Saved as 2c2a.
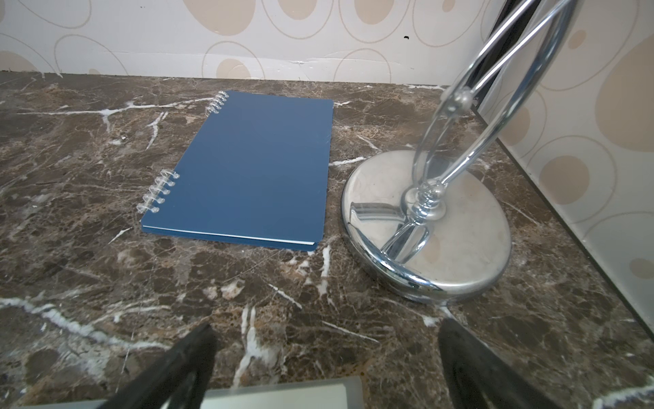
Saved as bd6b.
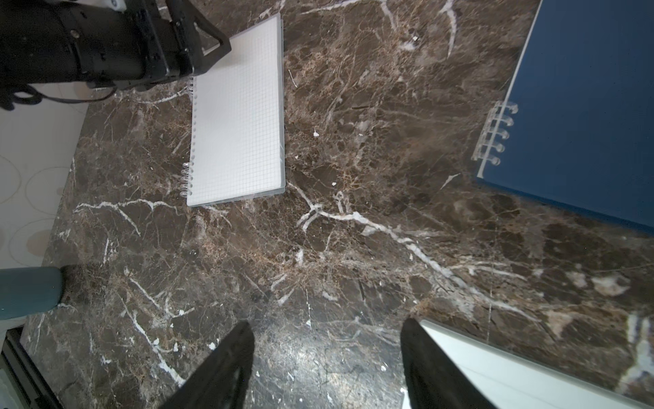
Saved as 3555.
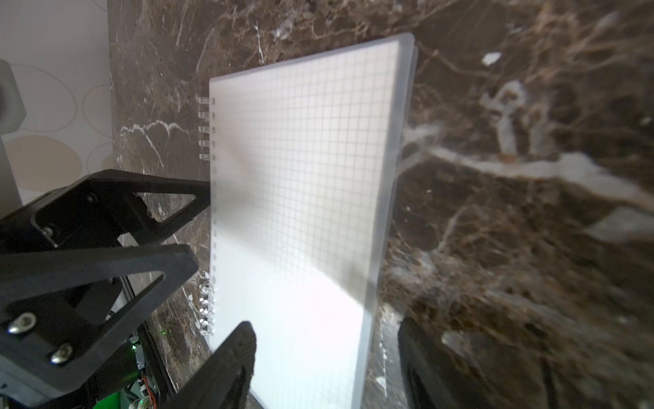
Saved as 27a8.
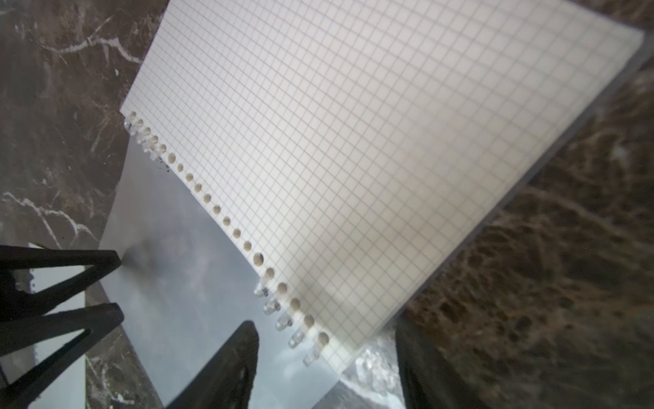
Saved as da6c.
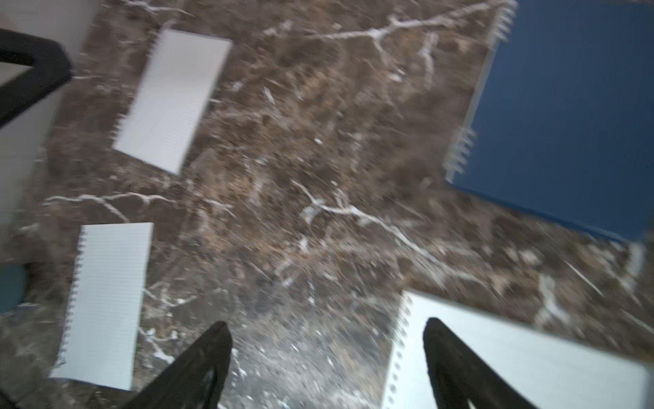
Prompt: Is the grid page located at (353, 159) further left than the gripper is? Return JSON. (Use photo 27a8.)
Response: {"result": false}

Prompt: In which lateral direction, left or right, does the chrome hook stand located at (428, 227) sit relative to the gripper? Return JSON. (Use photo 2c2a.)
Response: {"result": "right"}

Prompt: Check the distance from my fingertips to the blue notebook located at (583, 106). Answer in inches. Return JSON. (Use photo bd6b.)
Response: {"result_in": 8.4}

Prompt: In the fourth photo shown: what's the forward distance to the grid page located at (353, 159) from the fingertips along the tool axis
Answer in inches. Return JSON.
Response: {"result_in": 1.4}

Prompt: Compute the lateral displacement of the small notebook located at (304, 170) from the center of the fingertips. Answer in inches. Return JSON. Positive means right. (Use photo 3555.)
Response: {"right_in": -0.5}

